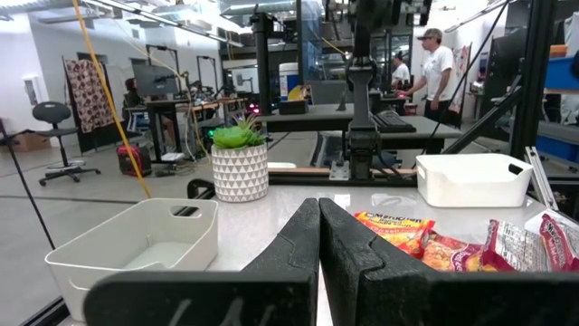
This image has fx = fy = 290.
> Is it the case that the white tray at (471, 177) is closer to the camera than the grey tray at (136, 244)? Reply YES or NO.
NO
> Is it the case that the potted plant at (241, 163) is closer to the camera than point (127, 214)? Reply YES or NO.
NO
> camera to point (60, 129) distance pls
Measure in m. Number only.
3.966
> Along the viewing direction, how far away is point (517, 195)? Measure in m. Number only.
0.564
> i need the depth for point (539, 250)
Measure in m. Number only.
0.342
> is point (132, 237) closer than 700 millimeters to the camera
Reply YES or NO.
YES
